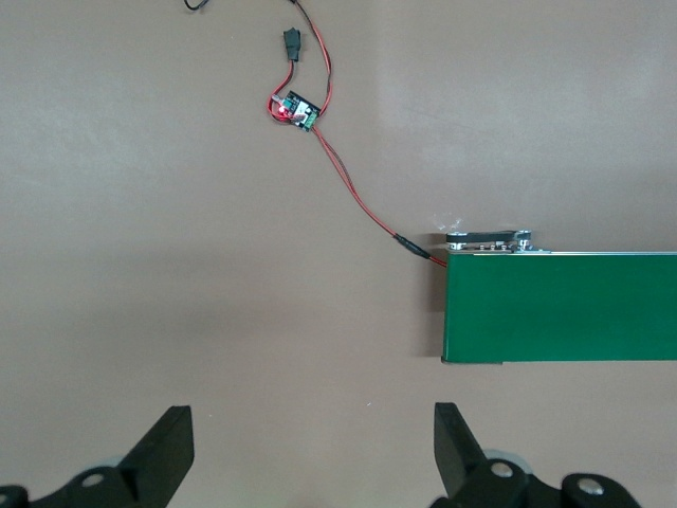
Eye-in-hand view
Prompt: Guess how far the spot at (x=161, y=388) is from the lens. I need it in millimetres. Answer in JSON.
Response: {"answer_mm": 635}

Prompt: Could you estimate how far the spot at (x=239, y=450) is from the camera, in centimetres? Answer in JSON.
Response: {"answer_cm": 65.5}

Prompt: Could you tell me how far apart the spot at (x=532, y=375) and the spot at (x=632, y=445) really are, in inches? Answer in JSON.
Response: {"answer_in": 8.3}

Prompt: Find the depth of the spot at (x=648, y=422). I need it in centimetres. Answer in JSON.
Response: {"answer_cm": 65.1}

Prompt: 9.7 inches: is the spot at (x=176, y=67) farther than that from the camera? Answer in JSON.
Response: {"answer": true}

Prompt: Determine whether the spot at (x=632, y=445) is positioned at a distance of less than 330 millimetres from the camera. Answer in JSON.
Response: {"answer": false}

